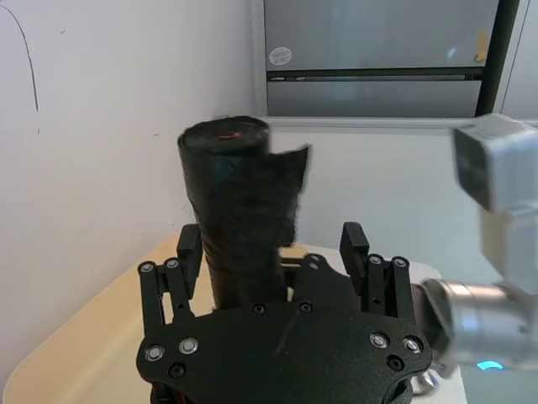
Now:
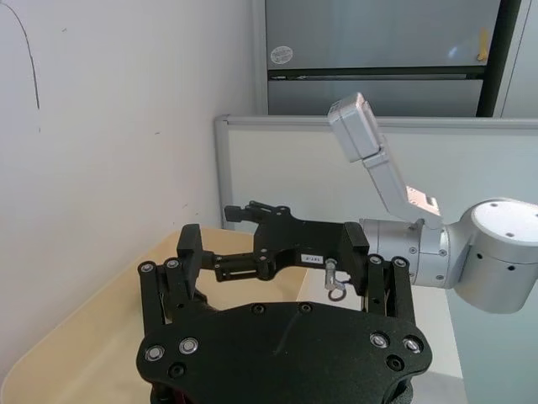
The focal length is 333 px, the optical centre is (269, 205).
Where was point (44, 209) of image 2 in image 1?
[43, 212]
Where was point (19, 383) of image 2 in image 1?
[18, 386]
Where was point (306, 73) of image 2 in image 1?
[305, 74]
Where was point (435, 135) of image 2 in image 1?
[433, 136]
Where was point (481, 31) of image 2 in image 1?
[479, 32]
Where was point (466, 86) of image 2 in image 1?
[464, 87]
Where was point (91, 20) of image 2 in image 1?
[90, 22]
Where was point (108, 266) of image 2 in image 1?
[107, 268]
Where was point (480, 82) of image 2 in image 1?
[479, 82]
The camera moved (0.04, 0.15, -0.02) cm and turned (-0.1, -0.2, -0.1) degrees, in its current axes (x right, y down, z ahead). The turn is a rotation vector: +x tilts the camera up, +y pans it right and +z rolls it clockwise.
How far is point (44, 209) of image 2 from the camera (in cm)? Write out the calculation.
Same point in image 1: (43, 212)
Lens distortion: small
With the camera's turn undone = (43, 212) rotated by (0.1, 0.2, 0.1) degrees = (45, 211)
Shift in y = 211 − 209 = 2 px, too small to triangulate
Estimated depth ≈ 40.6 cm
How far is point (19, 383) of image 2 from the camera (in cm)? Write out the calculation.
Same point in image 1: (18, 386)
Lens distortion: small
With the camera's turn undone = (18, 386) rotated by (0.1, 0.2, 0.1) degrees = (20, 384)
Shift in x = 20 − 19 = 1 px, too small to triangulate
Estimated depth ≈ 31.7 cm
